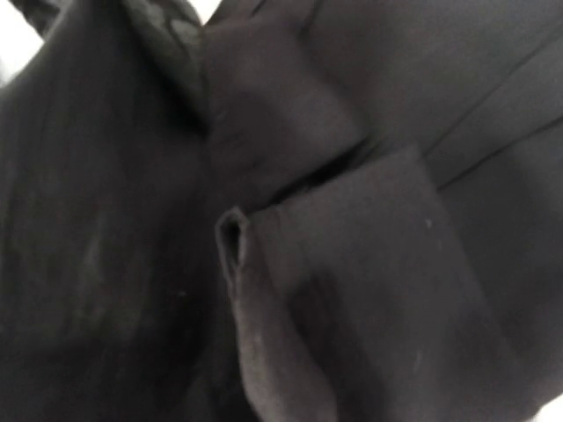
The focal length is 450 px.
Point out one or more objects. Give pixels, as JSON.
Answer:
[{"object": "black shirt", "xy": [351, 264]}]

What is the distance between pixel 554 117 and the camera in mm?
167
